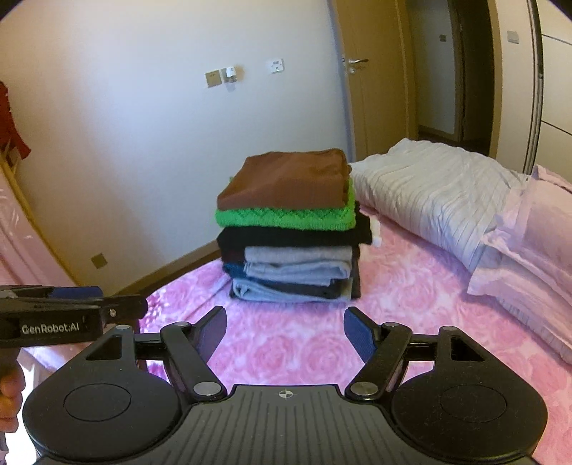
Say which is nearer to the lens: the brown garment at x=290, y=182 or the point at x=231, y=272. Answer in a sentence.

The brown garment at x=290, y=182 sits closer.

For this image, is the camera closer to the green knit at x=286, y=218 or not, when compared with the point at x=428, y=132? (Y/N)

Y

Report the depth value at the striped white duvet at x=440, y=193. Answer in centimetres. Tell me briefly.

Estimated at 67.2 centimetres.

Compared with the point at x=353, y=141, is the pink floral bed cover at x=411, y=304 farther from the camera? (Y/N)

N

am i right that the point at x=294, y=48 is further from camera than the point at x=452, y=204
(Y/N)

Y

